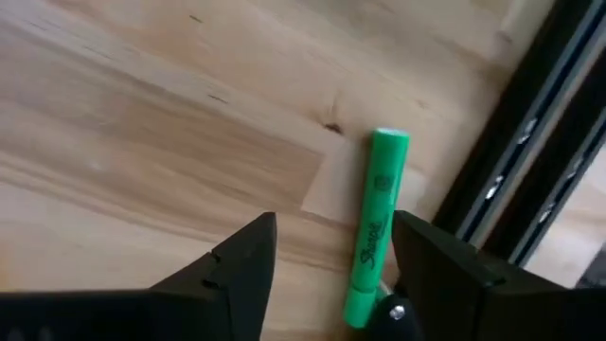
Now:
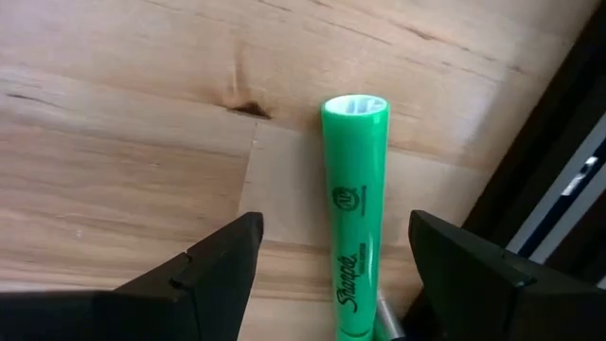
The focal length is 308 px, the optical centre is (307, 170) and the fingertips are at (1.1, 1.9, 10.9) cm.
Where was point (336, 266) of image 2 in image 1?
[365, 231]
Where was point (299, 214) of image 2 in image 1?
[343, 199]
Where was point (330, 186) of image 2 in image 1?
[373, 176]
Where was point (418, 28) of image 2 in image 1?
[421, 101]
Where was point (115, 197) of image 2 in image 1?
[241, 171]
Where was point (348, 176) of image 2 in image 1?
[386, 169]
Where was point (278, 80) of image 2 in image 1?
[353, 114]
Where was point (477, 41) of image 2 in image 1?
[445, 111]
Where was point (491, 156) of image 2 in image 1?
[450, 177]
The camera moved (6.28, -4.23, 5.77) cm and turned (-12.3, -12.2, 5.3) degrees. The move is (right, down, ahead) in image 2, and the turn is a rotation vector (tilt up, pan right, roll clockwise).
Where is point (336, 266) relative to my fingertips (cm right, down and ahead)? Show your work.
Match in image 1: (365, 231)
Lens distortion: small
Without the rotation = (365, 231) rotated by (12.3, 12.2, -5.3) degrees = (438, 157)
Shift in y = 157 − 266 = -109 px
Pixels from centre = 157 − 170 = -13 px
Depth = (focal length × move down − pixels from centre × move ahead) / shift = (308 × (-4.23) − (-13) × 5.77) / (-109) = (-1302.84 − (-75.01)) / (-109) = -1227.83 / (-109) = 11.3 cm
Right of the camera = (x − centre x) × depth / focal length = (336 − 307) × 11.3 / 308 = 1.1 cm
Down from the camera = (y − centre y) × depth / focal length = (266 − 170) × 11.3 / 308 = 3.5 cm
From the fingertips = (right, down, depth) − fingertips = (1.1, 3.5, 11.3) − (1.1, 1.9, 10.9) = (0.0, 1.6, 0.4) cm
Is that point where the fingertips would close? maybe
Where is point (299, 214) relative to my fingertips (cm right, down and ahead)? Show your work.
Match in image 1: (343, 199)
Lens distortion: small
Without the rotation = (343, 199) rotated by (12.3, 12.2, -5.3) degrees = (412, 125)
Shift in x = 412 − 299 = 113 px
Pixels from centre = 412 − 307 = 105 px
Depth = (focal length × move right − pixels from centre × move ahead) / shift = (308 × 6.28 − 105 × 5.77) / 113 = (1934.24 − 605.85) / 113 = 1328.39 / 113 = 11.8 cm
Right of the camera = (x − centre x) × depth / focal length = (299 − 307) × 11.8 / 308 = -0.3 cm
Down from the camera = (y − centre y) × depth / focal length = (214 − 170) × 11.8 / 308 = 1.7 cm
From the fingertips = (right, down, depth) − fingertips = (-0.3, 1.7, 11.8) − (1.1, 1.9, 10.9) = (-1.4, -0.2, 0.9) cm
Is that point where the fingertips would close? maybe
